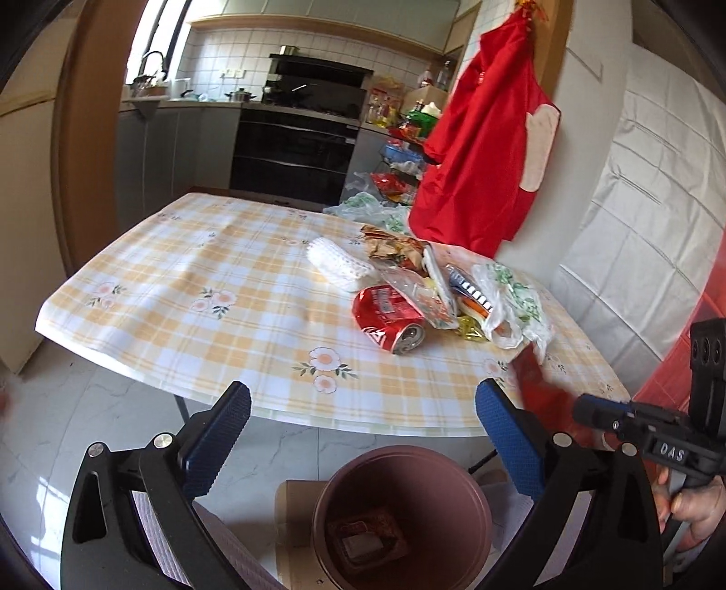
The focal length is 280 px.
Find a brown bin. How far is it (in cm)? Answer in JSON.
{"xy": [402, 513], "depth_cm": 41.1}
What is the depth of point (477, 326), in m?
0.47
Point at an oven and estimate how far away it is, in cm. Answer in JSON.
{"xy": [294, 149], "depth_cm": 180.6}
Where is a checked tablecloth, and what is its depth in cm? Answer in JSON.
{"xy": [190, 290], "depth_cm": 35.6}
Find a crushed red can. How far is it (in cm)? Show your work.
Location: (390, 320)
Opposite edges: (359, 291), (416, 347)
Size in the image = √((416 - 359)² + (347 - 291)²) = 80 px
Real size ≈ 11.1 cm
Distance = focal length · real size / size in the image = 280 · 11.1 / 80 = 38.9 cm
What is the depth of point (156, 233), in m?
0.45
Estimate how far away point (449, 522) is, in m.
0.35
